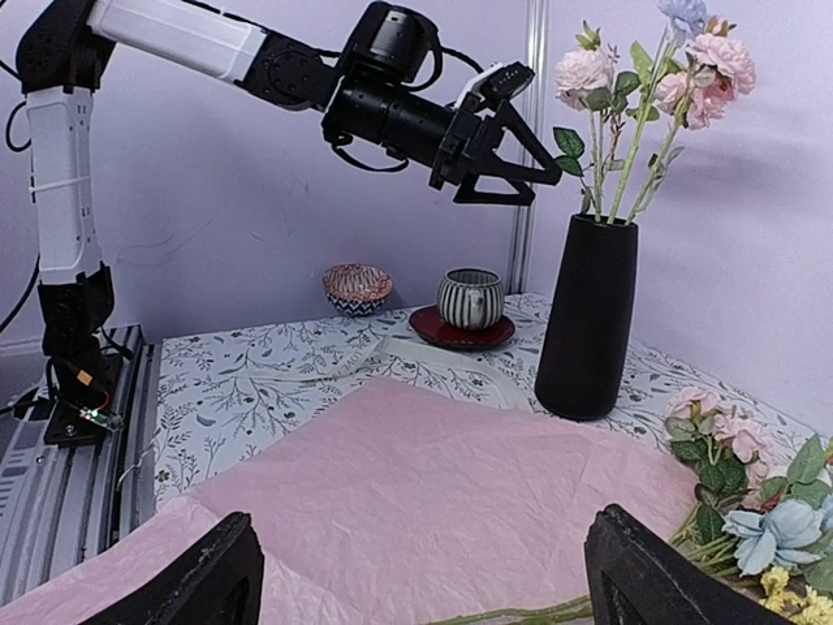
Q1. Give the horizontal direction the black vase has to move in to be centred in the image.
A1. left

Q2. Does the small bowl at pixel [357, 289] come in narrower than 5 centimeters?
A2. no

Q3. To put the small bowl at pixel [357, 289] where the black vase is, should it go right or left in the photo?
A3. right

